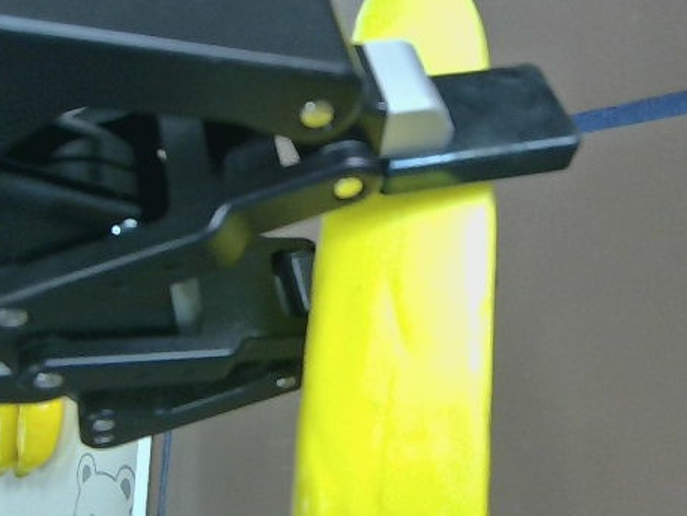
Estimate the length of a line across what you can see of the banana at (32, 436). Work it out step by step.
Physical span ≈ 3.8 cm
Edges: (16, 436), (57, 438)
Span in the image = √((57 - 16)² + (438 - 436)²) = 41 px
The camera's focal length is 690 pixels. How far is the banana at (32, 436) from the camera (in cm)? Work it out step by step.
Depth = focal length · physical span / span in the image = 690 · 3.8 / 41 = 64.0 cm
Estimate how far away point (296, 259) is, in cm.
16.1
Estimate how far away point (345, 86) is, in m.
0.098
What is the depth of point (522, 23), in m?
0.341
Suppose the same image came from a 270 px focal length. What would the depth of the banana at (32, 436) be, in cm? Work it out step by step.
Depth = focal length · physical span / span in the image = 270 · 3.8 / 41 = 25.0 cm
